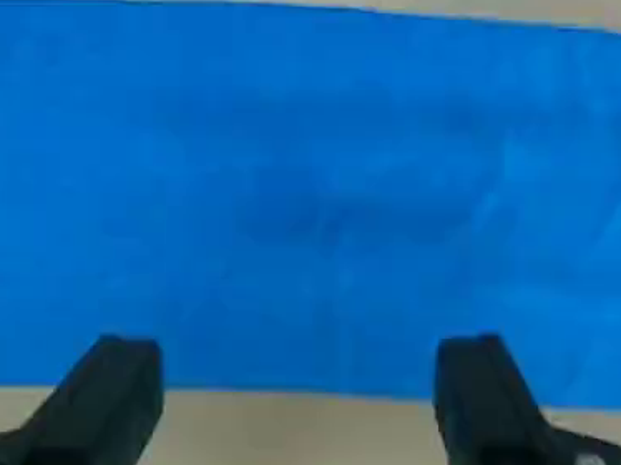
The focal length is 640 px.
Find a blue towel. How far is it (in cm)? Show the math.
Position in the image: (289, 193)
Endpoints: (318, 390), (330, 9)
Size in pixels = √((330 - 318)² + (390 - 9)²) = 381 px
True size ≈ 33.9 cm
Distance from the camera = focal length · true size / size in pixels = 640 · 33.9 / 381 = 56.9 cm
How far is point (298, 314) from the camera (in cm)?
56.9
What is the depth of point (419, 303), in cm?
56.8
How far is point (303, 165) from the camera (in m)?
0.540
